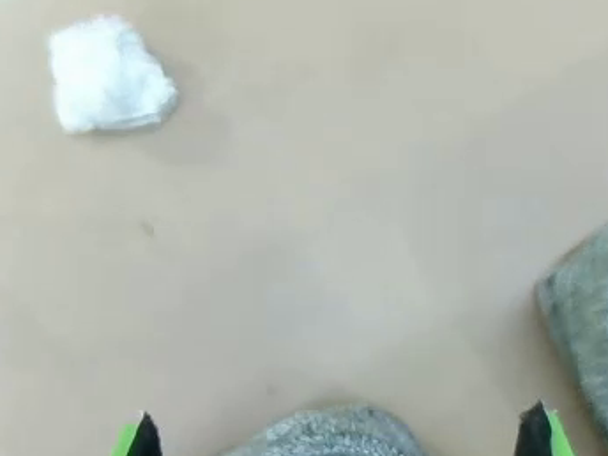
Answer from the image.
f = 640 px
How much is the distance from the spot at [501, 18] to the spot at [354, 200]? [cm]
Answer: 10.9 centimetres.
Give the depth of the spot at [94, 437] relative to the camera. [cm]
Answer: 27.2 centimetres.
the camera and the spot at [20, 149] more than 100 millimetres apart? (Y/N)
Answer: Y.
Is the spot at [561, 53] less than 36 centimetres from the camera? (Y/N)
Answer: Y.
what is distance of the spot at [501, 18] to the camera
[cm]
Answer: 27.3 centimetres.
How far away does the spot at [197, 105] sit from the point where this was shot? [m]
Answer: 0.291 metres.
